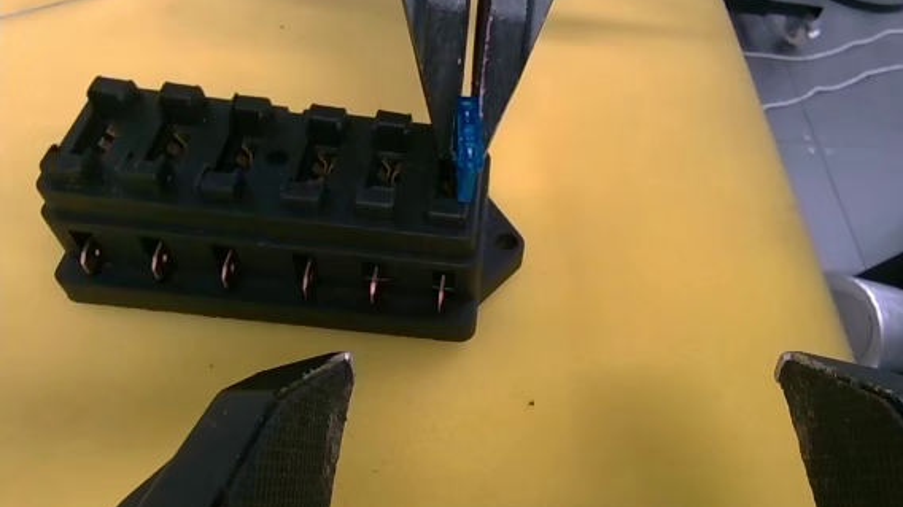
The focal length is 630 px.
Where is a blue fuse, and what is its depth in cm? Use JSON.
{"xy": [471, 150], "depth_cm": 12.5}
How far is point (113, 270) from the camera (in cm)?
13.8
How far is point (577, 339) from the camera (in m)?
0.151
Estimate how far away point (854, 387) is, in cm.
8.1
